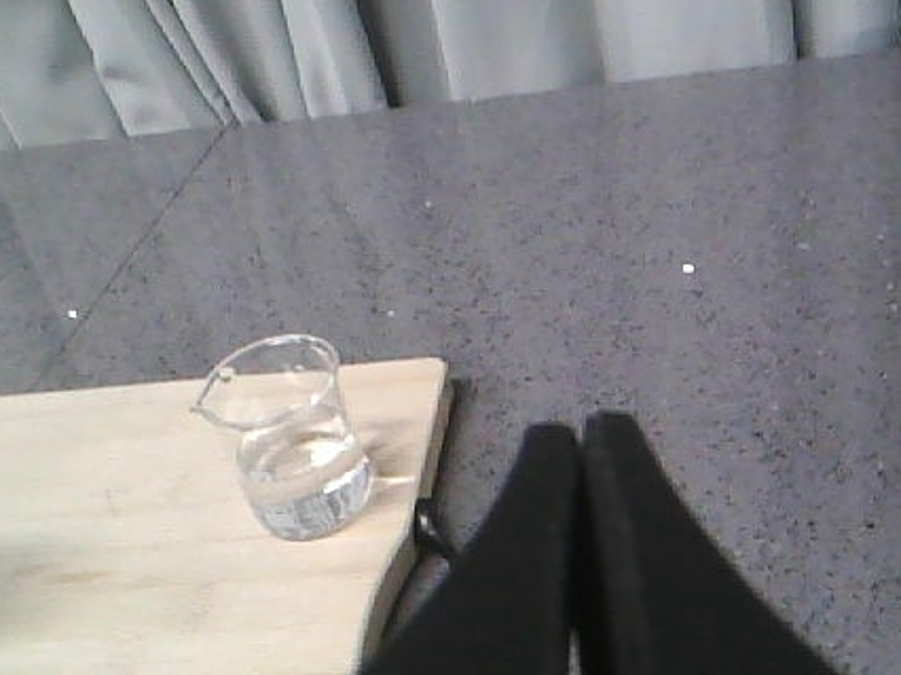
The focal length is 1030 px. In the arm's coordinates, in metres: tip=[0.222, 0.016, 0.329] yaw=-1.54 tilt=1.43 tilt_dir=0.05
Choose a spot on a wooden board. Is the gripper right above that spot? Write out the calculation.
Wooden board: at (100, 593)
Going straight down, the gripper lands: below the picture
Error right in the picture ~ -0.211 m
Error up in the picture ~ 0.181 m
Picture right, in the arm's axes = (cos(yaw), sin(yaw)) = (cos(-1.54), sin(-1.54)) = (0.031, -1.000)
Picture up, in the arm's axes = (-sin(yaw), cos(yaw)) = (1.000, 0.031)
Move = error right * picture right + error up * picture up = -0.211 * (0.031, -1.000) + 0.181 * (1.000, 0.031) = (0.174, 0.217) m
Goal = tip + move = (0.222, 0.016) + (0.174, 0.217) = (0.396, 0.233) m
Distance to move = sqrt(0.174**2 + 0.217**2) = 0.278 m
Lined up (within 0.02 m)? 0.278 >= 0.02, so no
